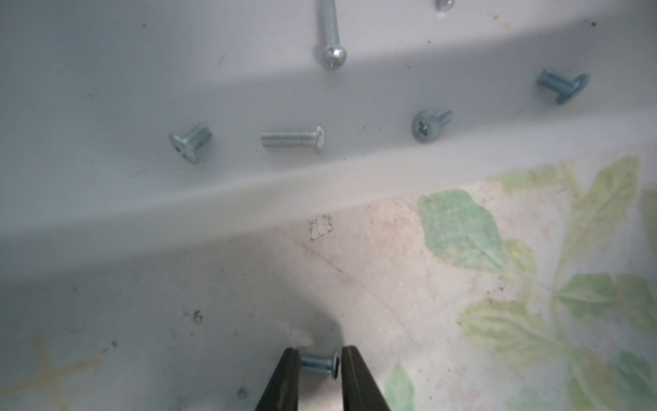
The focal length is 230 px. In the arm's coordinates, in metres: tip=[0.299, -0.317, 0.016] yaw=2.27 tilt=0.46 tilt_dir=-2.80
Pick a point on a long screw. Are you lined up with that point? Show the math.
Long screw: at (274, 139)
Spot straight below the gripper: (321, 342)
Gap right in the image ~ -0.019 m
Gap up in the image ~ 0.079 m
Image right, in the arm's axes = (cos(yaw), sin(yaw)) = (cos(2.27), sin(2.27)) = (-0.644, 0.765)
Image up, in the arm's axes = (-sin(yaw), cos(yaw)) = (-0.765, -0.644)
Move = gap right * image right + gap up * image up = -0.019 * (-0.644, 0.765) + 0.079 * (-0.765, -0.644) = (-0.048, -0.065) m
Goal = tip + move = (0.299, -0.317) + (-0.048, -0.065) = (0.251, -0.382) m
Length of the move = sqrt((-0.048)**2 + (-0.065)**2) = 0.081 m
Lined up (within 0.02 m)? 0.081 >= 0.02, so no
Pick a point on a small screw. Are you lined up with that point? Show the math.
Small screw: at (553, 80)
Spot straight below the gripper: (321, 342)
Gap right in the image ~ 0.102 m
Gap up in the image ~ 0.106 m
Image right, in the arm's axes = (cos(yaw), sin(yaw)) = (cos(2.27), sin(2.27)) = (-0.644, 0.765)
Image up, in the arm's axes = (-sin(yaw), cos(yaw)) = (-0.765, -0.644)
Move = gap right * image right + gap up * image up = 0.102 * (-0.644, 0.765) + 0.106 * (-0.765, -0.644) = (-0.147, 0.010) m
Goal = tip + move = (0.299, -0.317) + (-0.147, 0.010) = (0.152, -0.307) m
Length of the move = sqrt((-0.147)**2 + 0.010**2) = 0.147 m
Lined up (within 0.02 m)? 0.147 >= 0.02, so no
